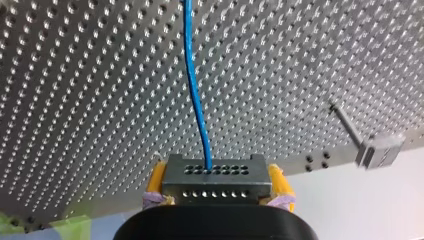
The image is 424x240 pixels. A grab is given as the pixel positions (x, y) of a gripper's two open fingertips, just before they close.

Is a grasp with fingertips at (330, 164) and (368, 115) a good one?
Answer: No

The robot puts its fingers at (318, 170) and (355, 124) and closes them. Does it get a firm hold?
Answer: No

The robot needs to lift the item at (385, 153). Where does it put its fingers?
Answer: [[350, 164], [391, 117]]

